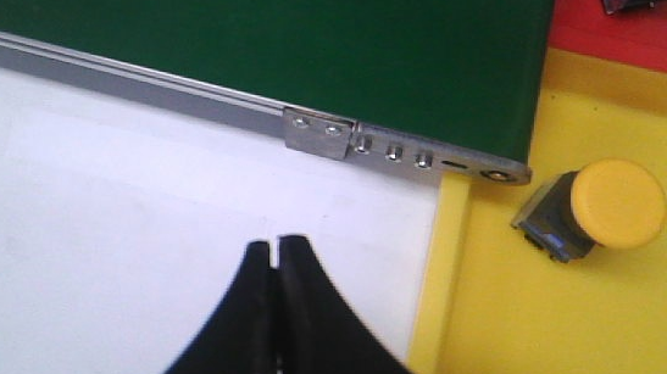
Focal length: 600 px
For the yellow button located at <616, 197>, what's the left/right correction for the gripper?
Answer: right by 13.9 centimeters
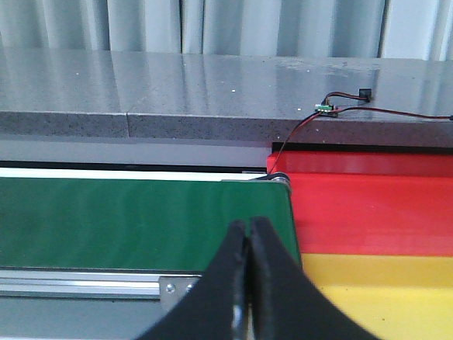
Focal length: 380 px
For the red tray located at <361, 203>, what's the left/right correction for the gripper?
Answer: right by 15.2 centimeters
